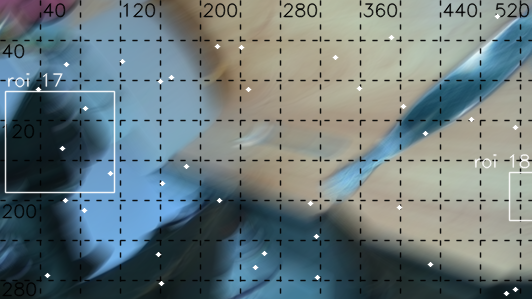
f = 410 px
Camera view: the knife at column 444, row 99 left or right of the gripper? Right
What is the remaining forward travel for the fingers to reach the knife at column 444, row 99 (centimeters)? 7.3 cm
